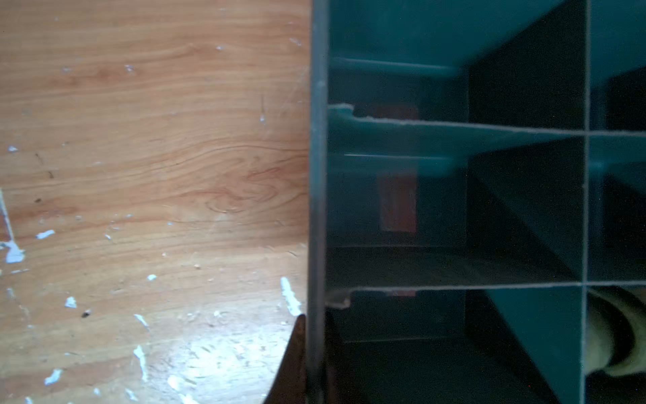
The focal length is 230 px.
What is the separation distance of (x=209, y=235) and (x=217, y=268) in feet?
0.07

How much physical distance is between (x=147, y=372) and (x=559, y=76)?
10.97 inches

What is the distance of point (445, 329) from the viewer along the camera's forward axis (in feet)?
0.52

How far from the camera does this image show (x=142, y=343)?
148 mm

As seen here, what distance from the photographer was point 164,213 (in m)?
0.15

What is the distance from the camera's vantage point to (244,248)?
0.499 ft

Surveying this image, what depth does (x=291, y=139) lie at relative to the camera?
0.15m

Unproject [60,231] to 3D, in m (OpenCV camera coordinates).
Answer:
(-0.162, 0.021, 0.143)

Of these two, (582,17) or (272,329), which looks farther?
(272,329)

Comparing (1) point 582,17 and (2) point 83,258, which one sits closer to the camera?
(1) point 582,17

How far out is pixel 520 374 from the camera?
0.12 meters

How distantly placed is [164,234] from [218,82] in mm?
100

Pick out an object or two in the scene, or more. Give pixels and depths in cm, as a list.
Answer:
- green divided tray [436, 34]: 12.5 cm

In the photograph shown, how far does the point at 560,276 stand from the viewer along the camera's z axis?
10.1cm

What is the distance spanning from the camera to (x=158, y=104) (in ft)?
0.48

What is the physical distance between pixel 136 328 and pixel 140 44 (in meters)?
0.17

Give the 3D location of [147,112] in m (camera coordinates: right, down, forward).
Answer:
(-0.109, -0.050, 0.147)
